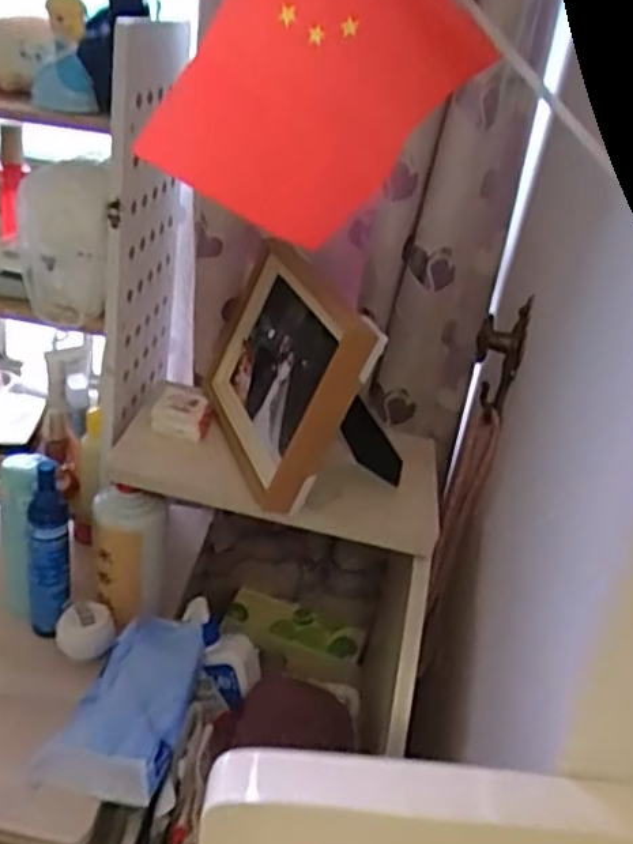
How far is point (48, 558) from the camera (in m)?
0.797
